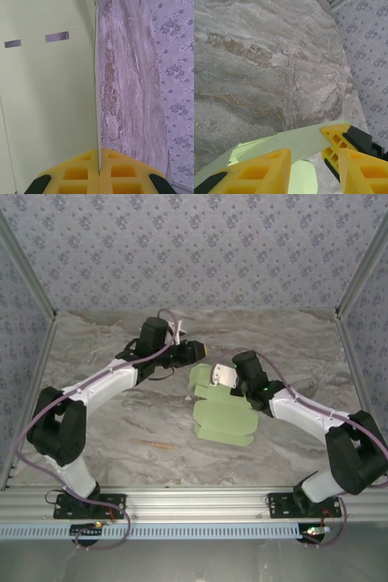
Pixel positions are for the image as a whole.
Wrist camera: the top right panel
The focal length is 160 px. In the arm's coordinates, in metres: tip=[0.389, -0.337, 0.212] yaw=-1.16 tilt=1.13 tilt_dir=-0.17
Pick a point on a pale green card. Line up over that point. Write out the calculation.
Pale green card: pixel (298, 141)
Where the gripper would land: (206, 161)
Error right in the image ≈ 0.046 m
Error up in the image ≈ 0.019 m
Image right, in the arm's axes = (cos(yaw), sin(yaw)) = (cos(-1.16), sin(-1.16)) = (0.399, -0.917)
Image up, in the arm's axes = (-sin(yaw), cos(yaw)) = (0.917, 0.399)
Move = error right * image right + error up * image up = 0.046 * (0.399, -0.917) + 0.019 * (0.917, 0.399) = (0.036, -0.035) m
Target = tip + move = (0.389, -0.337) + (0.036, -0.035) = (0.425, -0.372) m
Length of the move = sqrt(0.036^2 + (-0.035)^2) = 0.050 m
Lined up already (within 0.02 m)? 0.050 >= 0.02, so no
